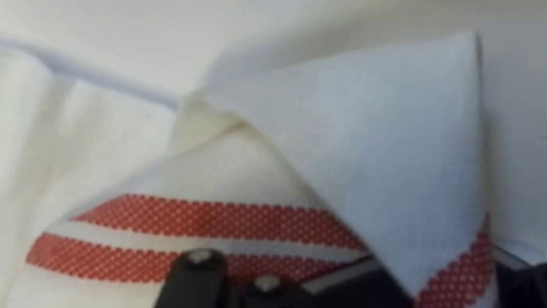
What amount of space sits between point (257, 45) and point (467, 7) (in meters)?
0.06

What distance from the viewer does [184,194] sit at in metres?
0.15

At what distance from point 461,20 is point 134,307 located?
4.63 inches

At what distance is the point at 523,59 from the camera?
15.8cm

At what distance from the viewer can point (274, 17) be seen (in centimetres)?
16.2

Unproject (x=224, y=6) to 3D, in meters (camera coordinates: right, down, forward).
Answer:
(-0.013, -0.040, 0.161)

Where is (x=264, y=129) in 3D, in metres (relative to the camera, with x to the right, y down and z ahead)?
(-0.002, -0.006, 0.150)

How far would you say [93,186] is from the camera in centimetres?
18.6

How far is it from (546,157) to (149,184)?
0.12 m

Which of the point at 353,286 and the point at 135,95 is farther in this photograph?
the point at 135,95

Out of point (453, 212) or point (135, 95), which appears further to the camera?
point (135, 95)

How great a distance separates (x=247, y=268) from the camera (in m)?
0.15

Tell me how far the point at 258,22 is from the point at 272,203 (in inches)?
2.00

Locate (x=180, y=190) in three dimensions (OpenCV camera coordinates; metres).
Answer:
(-0.024, 0.010, 0.154)

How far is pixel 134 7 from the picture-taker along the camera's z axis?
0.16m

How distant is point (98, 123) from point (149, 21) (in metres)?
0.04

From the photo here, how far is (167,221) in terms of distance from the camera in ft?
0.50

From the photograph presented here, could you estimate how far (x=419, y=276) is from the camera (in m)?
0.14

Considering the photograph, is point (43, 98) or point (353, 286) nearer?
point (353, 286)

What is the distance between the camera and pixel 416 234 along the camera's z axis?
0.14 metres
